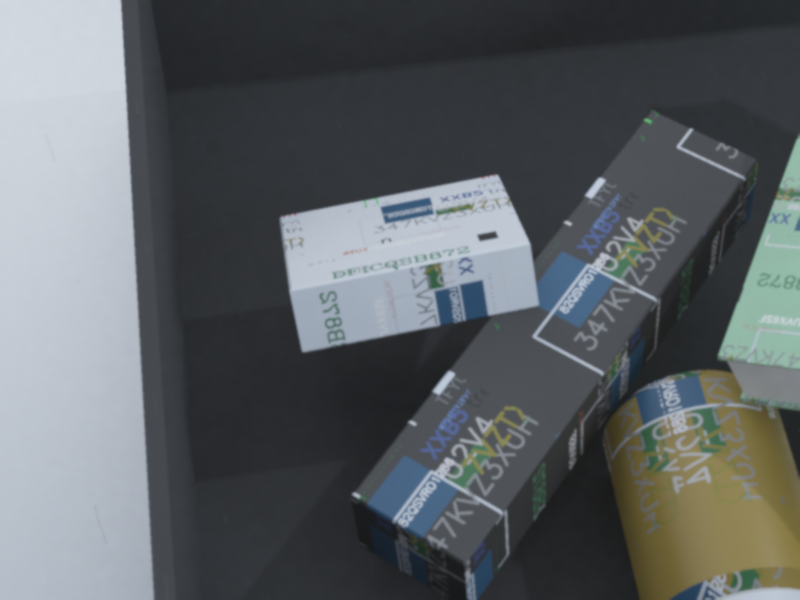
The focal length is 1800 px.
<question>So how far away from us is the box at x=406, y=263 in this picture?</question>
<answer>62.0 centimeters.</answer>
<question>So how far away from us is the point at x=337, y=35 in this picture?</question>
<answer>77.4 centimeters.</answer>
<question>So how far away from us is the point at x=765, y=535 in this picture?</question>
<answer>57.8 centimeters.</answer>
<question>So how far away from us is the point at x=732, y=186 in this picture?</question>
<answer>65.4 centimeters.</answer>
<question>So how far away from us is the point at x=791, y=116 in this picture?</question>
<answer>77.1 centimeters.</answer>
<question>So how far away from us is the point at x=659, y=33 in this picture?</question>
<answer>80.0 centimeters.</answer>
<question>The point at x=364, y=330 is how far from the box at x=406, y=263?</question>
<answer>2.8 centimeters.</answer>
<question>Any idea how far the point at x=765, y=535 is from the point at x=732, y=186?</question>
<answer>13.9 centimeters.</answer>
